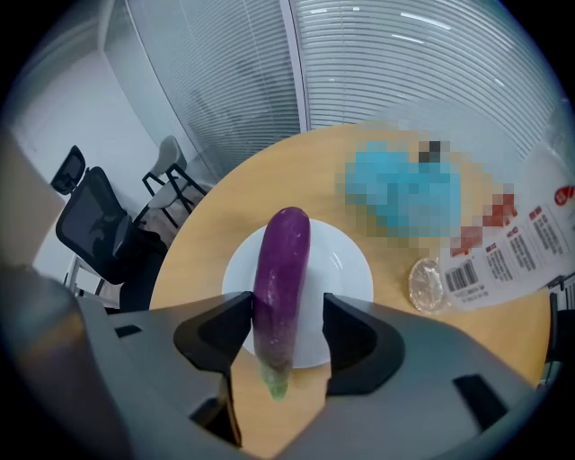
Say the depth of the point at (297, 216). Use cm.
Approx. 11.2 cm
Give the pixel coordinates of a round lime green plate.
No round lime green plate in this image
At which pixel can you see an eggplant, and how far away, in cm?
(280, 269), 9.5 cm
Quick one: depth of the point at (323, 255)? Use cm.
Approx. 14.4 cm
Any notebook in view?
Nope
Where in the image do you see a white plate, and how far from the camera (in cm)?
(351, 269), 12.8 cm
